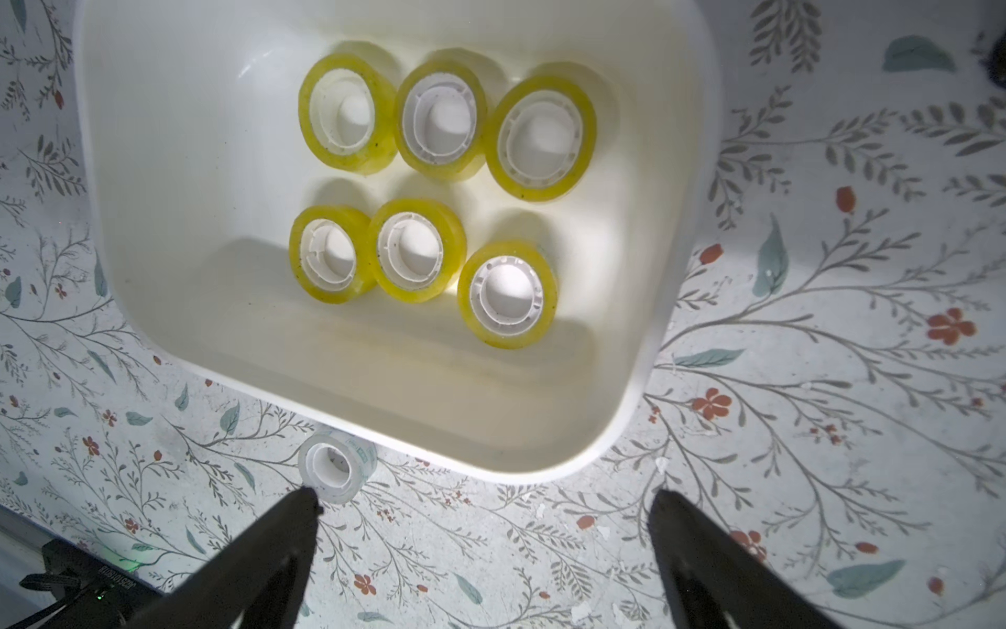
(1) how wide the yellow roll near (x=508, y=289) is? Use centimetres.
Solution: approximately 4.7 cm
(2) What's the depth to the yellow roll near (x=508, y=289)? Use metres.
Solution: approximately 0.183 m
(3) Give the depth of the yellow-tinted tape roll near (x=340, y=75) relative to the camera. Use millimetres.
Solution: approximately 169 mm
